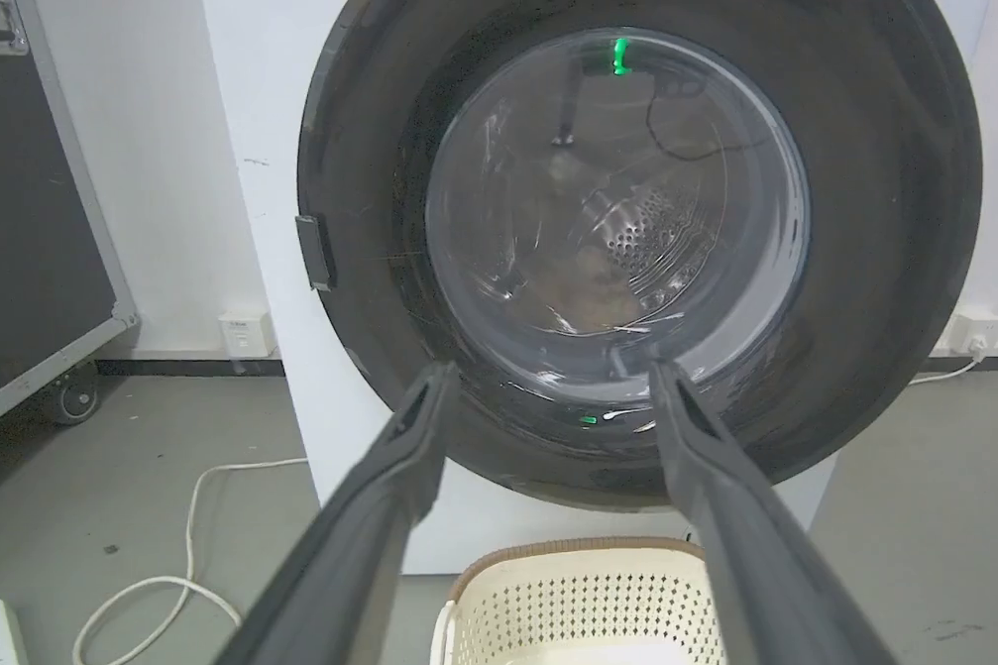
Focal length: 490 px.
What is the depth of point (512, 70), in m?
0.374
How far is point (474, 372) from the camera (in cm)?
46.7
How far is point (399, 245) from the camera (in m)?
0.421
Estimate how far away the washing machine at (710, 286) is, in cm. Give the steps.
Real span ~ 57.2 cm
Edges: (266, 286), (960, 286)
Apparent span = 960 - 266 = 694 px
Depth = focal length * real span / apparent span = 490 * 57.2 / 694 = 40.4 cm
